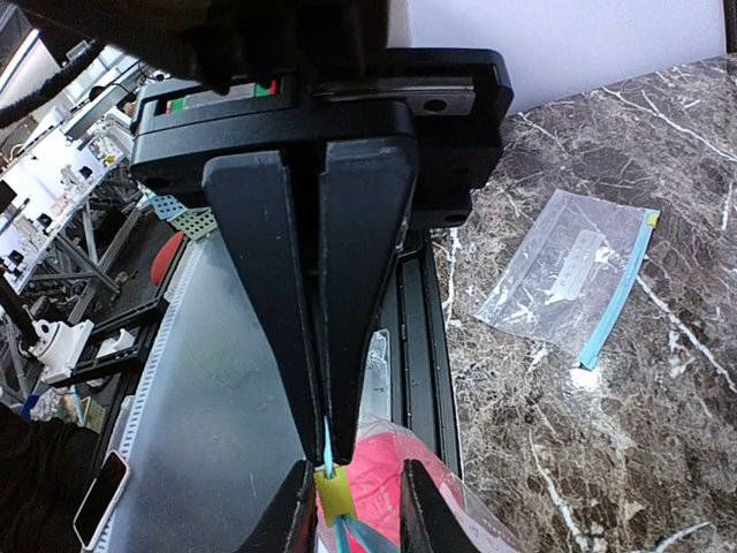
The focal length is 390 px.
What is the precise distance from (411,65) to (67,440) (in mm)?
979

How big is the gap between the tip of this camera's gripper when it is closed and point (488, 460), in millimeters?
231

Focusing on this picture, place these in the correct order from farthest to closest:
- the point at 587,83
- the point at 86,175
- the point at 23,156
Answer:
the point at 86,175 → the point at 23,156 → the point at 587,83

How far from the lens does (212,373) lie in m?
0.498

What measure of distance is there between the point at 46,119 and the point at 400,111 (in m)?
4.328

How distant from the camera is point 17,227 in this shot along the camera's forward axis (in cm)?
221.9

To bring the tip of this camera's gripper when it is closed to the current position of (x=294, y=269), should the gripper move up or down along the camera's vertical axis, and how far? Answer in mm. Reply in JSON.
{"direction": "up", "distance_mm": 54}

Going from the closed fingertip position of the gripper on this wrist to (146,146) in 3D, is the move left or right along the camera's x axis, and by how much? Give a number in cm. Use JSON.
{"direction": "left", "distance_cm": 5.2}

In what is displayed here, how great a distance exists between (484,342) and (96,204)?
4.085 metres

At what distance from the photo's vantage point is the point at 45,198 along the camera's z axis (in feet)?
8.924

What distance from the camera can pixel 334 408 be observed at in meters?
0.090

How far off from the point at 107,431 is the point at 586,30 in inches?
41.27

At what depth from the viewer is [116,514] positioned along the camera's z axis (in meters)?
0.402

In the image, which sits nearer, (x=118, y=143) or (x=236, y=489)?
(x=236, y=489)

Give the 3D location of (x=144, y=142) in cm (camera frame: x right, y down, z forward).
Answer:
(-5.3, -3.4, 8.5)

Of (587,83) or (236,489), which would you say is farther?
(587,83)

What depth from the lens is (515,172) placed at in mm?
485

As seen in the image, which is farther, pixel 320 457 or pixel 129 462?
pixel 129 462

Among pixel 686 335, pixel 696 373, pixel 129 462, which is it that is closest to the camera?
pixel 696 373

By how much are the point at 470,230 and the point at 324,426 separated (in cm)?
40.0

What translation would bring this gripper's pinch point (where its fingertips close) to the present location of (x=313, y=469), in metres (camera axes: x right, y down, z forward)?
(-0.011, -0.006, -0.006)

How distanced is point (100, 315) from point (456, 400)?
338.8 centimetres

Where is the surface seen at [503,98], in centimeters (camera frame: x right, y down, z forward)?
(3.7, -4.5, 8.8)

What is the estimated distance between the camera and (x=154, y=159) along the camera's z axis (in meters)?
0.083

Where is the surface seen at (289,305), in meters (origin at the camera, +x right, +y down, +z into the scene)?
(-0.015, 0.006, 0.087)

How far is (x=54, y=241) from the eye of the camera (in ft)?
8.680

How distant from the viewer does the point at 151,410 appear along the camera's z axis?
1.670ft
